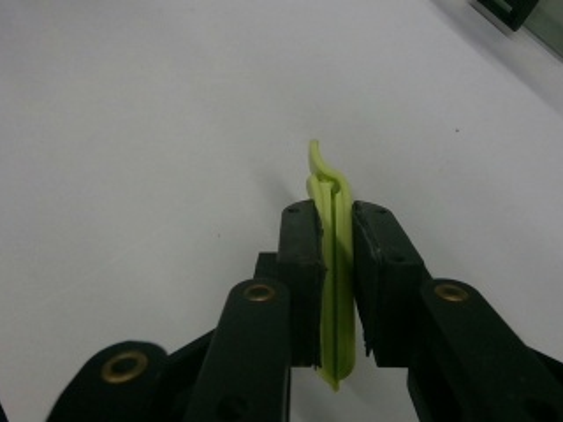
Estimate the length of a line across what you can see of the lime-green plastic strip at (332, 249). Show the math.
Actual size ≈ 4.9 cm
Edges: (327, 166), (341, 379)
Size in pixels = √((341 − 327)² + (379 − 166)²) = 213 px
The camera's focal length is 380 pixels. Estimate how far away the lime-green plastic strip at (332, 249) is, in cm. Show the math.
Distance from the camera = focal length × actual size ÷ size in pixels = 380 × 4.9 ÷ 213 = 8.7 cm
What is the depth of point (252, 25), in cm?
16.1
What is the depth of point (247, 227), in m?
0.131
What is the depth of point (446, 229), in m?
0.131
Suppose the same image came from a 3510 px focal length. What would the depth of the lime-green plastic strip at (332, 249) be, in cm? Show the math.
Distance from the camera = focal length × actual size ÷ size in pixels = 3510 × 4.9 ÷ 213 = 80.7 cm
